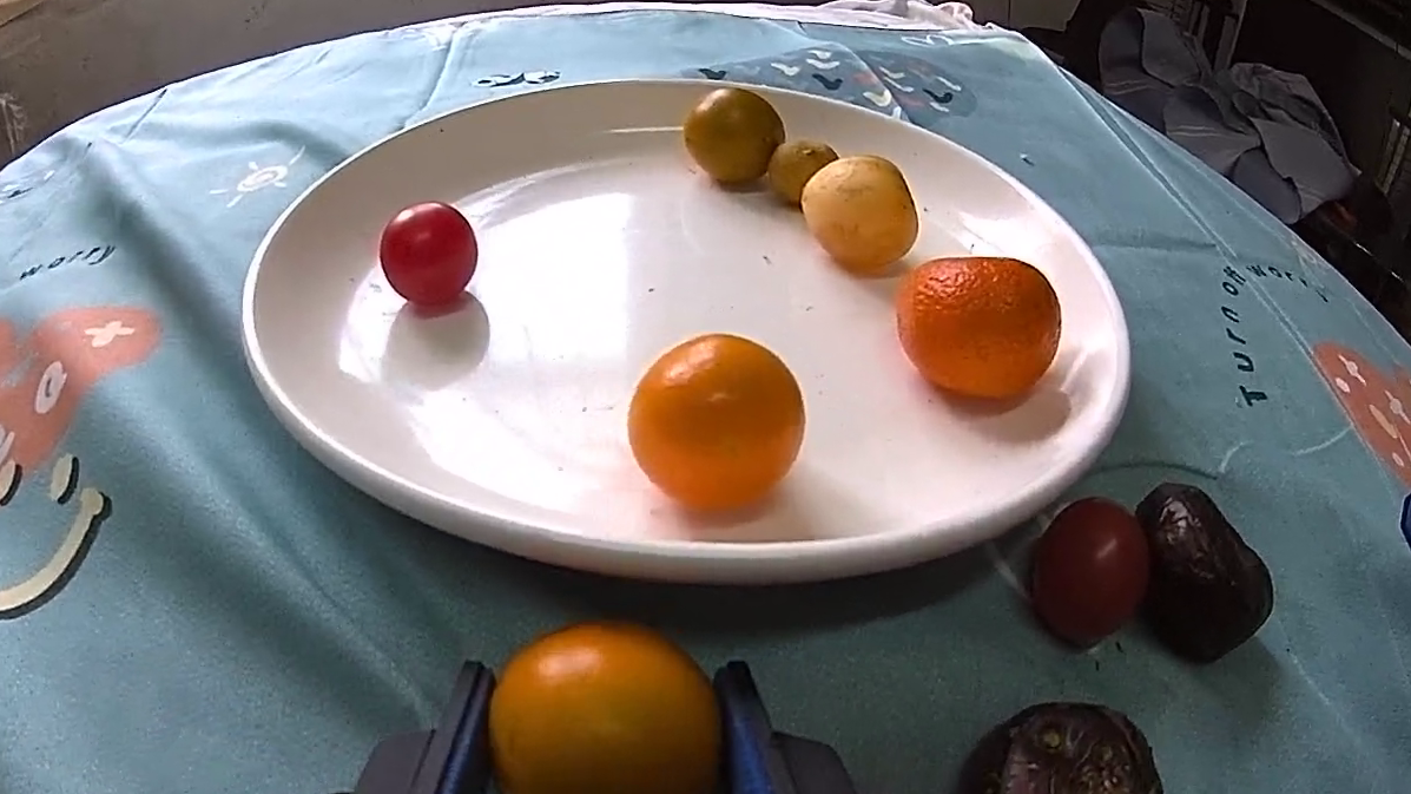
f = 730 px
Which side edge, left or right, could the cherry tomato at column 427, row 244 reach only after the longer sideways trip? right
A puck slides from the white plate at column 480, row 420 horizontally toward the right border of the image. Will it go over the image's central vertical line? yes
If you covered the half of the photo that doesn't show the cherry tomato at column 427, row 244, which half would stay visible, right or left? left
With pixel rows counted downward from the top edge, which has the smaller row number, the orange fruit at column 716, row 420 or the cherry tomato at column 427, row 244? the cherry tomato
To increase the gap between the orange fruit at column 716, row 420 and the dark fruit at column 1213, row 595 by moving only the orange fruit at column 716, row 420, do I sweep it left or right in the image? left
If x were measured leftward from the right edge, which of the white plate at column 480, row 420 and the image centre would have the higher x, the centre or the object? the object
